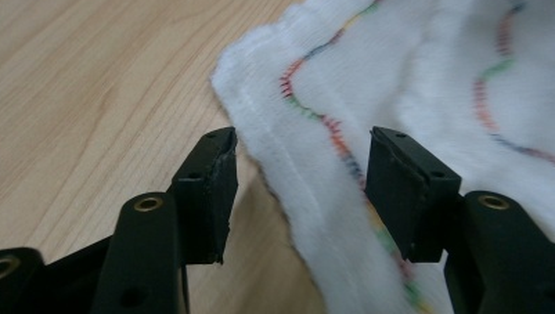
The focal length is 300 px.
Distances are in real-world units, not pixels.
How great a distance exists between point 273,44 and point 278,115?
38 mm

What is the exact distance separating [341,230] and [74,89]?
13.2 centimetres

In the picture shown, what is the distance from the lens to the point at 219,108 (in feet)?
0.430

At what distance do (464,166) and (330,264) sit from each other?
0.194ft

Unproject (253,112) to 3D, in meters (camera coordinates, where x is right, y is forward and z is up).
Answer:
(-0.010, 0.129, 0.019)

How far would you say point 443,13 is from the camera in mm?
143

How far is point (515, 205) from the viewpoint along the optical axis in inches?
2.59

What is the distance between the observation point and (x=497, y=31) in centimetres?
13.9

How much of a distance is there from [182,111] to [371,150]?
0.081 metres

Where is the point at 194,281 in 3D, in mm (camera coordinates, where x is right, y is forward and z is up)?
(-29, 105, -44)

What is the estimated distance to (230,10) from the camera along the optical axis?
153 millimetres

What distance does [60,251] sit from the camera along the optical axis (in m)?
0.110

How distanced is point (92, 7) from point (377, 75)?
0.147 m

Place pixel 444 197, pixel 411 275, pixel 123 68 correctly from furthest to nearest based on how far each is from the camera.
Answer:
pixel 123 68 → pixel 411 275 → pixel 444 197

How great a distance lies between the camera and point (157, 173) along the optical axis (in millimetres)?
121

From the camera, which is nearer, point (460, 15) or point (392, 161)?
point (392, 161)

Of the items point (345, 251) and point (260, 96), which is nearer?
point (345, 251)

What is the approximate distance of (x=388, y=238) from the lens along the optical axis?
98 millimetres

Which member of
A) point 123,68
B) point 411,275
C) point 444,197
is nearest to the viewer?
point 444,197

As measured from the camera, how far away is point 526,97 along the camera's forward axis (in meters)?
0.126

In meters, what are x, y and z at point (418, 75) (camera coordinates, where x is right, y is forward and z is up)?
(0.062, 0.131, 0.036)

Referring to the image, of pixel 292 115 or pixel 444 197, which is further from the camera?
pixel 292 115
